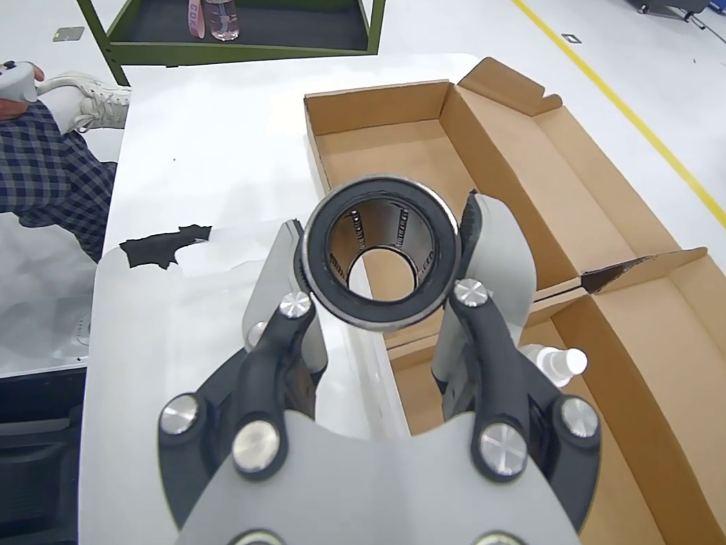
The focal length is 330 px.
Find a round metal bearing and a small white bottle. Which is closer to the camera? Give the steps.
Round metal bearing: pixel (377, 314), depth: about 10.3 cm
Small white bottle: pixel (563, 361), depth: about 20.3 cm
Compare the depths: 10.3 < 20.3
Closer: round metal bearing
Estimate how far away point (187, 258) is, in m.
0.28
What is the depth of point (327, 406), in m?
0.30
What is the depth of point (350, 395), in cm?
30.3
